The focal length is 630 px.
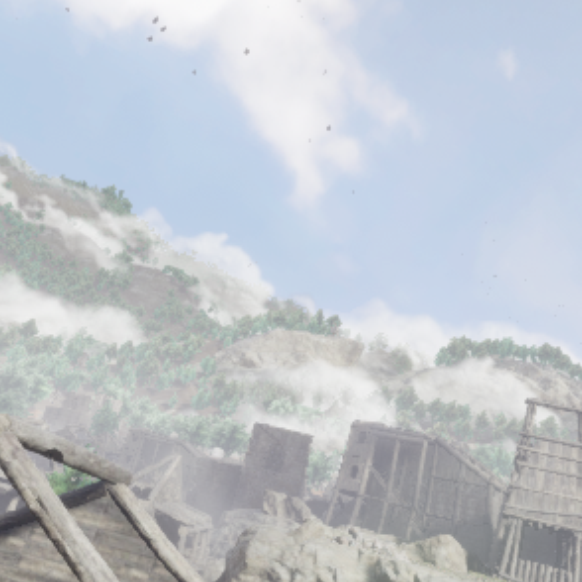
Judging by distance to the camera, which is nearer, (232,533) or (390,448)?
(232,533)

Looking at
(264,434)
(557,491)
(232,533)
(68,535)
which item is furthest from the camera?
(264,434)

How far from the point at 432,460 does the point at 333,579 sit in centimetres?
2919

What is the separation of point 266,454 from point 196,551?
22.9m

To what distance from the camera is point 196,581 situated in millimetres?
13883

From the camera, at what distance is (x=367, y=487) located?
50.1 m

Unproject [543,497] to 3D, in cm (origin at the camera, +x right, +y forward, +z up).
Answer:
(1157, 2768, -967)

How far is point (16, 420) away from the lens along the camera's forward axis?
37.3ft

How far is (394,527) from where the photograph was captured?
1929 inches

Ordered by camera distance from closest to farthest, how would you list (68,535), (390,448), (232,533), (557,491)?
(68,535), (557,491), (232,533), (390,448)

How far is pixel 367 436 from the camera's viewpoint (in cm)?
5149

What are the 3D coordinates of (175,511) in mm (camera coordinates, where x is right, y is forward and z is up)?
(-6637, 37588, -13363)

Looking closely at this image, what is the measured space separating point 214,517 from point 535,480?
4218cm

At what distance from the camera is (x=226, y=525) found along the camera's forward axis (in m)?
49.4

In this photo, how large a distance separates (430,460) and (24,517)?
131 ft

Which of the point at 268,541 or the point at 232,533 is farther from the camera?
the point at 232,533

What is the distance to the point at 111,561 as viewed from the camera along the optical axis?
567 inches

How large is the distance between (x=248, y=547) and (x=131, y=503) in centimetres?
1094

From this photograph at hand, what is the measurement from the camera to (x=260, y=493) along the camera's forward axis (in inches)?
2443

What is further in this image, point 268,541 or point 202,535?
point 202,535

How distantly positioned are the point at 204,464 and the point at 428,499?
2571 cm

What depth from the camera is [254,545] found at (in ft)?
80.0

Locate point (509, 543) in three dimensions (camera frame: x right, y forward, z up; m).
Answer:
(9.89, 27.30, -11.56)
